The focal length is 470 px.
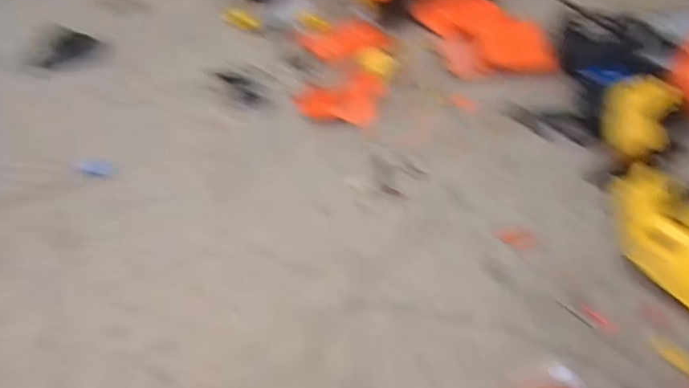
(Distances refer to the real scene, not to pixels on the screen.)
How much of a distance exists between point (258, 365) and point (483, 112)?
1.039 meters

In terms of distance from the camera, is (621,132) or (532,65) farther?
(532,65)

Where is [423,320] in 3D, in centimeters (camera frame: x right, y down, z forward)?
(17.5, 28.1, 103.7)

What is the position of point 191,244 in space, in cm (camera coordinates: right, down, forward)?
(-42.6, 14.1, 131.1)

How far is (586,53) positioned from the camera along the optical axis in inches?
61.83

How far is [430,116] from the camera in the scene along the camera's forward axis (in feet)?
5.074

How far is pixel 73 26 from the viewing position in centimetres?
209.8

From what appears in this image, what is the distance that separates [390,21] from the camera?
2052 millimetres

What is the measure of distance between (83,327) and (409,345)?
0.788 m

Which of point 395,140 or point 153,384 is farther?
point 395,140

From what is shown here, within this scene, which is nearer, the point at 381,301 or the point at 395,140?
the point at 381,301

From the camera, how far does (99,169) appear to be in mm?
1492

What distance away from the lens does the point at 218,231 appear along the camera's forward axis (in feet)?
4.392

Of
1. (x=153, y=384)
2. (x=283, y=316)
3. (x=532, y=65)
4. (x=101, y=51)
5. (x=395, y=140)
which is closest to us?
(x=153, y=384)

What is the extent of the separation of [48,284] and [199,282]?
384mm

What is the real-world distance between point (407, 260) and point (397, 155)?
1.304 feet

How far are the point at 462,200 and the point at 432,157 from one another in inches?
7.81

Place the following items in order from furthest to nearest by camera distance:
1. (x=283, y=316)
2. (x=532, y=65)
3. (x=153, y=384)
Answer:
(x=532, y=65)
(x=283, y=316)
(x=153, y=384)

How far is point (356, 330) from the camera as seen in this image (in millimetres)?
1052

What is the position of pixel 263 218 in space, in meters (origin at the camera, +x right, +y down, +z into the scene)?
(-0.231, 0.072, 1.350)

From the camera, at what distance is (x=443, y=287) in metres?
1.084

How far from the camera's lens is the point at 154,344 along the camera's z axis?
43.33 inches

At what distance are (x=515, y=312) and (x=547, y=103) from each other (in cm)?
81.6
